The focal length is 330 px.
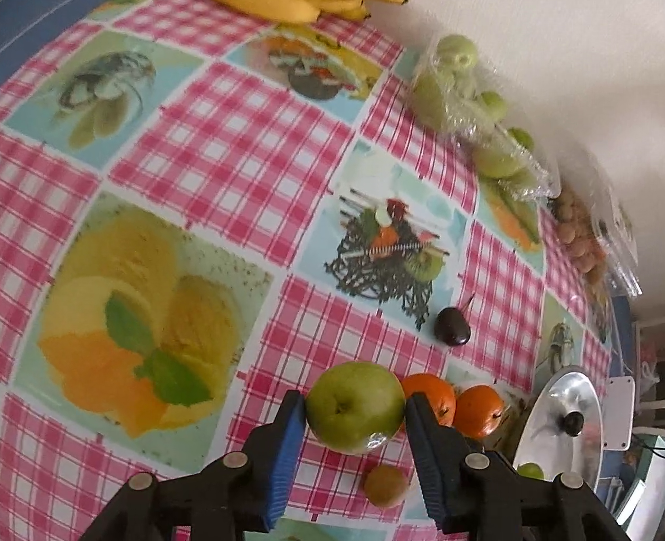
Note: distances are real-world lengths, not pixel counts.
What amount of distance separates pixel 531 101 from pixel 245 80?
347 millimetres

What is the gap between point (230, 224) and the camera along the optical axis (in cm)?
17.6

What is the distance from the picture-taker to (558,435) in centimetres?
26.0

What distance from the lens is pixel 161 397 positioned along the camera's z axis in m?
0.135

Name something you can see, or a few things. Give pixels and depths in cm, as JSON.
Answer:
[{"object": "green apple", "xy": [354, 407], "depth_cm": 10.4}]

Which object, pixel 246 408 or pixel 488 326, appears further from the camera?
pixel 488 326

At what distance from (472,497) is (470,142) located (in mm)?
287

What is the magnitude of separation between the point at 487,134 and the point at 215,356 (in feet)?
0.883

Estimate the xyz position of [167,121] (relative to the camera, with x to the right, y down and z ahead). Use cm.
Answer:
(-10.6, -9.9, 17.4)

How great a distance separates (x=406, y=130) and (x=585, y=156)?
0.306m

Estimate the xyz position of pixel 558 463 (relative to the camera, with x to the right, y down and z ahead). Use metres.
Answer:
(0.255, 0.209, 0.251)

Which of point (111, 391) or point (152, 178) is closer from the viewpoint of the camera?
point (111, 391)

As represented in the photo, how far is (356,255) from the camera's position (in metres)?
0.206

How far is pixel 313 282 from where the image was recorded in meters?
0.188

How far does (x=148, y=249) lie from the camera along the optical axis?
152 millimetres

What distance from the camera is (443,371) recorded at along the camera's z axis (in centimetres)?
21.1

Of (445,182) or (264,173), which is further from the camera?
(445,182)

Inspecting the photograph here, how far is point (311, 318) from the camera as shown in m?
0.181
